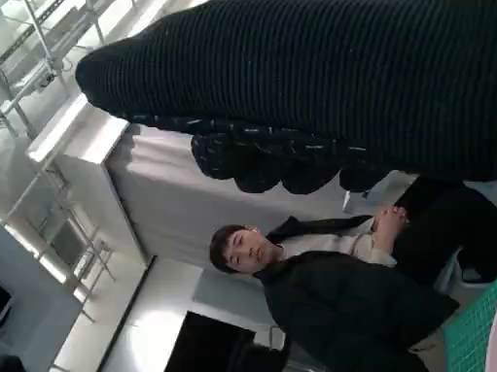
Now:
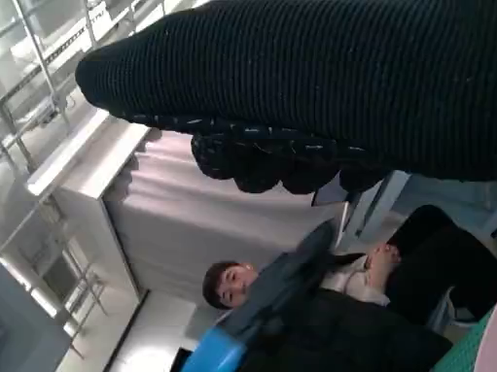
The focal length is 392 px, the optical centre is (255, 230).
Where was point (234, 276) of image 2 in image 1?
[241, 240]
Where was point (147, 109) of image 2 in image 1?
on the gripper
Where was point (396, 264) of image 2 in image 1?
[404, 226]
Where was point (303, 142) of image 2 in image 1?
on the gripper
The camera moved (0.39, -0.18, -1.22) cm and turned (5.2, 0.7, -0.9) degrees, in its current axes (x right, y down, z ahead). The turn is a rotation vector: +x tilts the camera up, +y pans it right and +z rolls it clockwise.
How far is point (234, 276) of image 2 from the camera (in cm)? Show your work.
In image 1: (241, 240)
Lens distortion: small
Without the rotation = (241, 240) rotated by (-5.2, -0.7, 0.9) degrees = (236, 276)
Parallax in x = 236 - 234 = 2 px, too small to triangulate
Estimated depth ≈ 131.5 cm
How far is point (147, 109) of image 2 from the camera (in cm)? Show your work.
In image 1: it moves with the camera, so can't triangulate
Estimated depth ≈ 9.1 cm
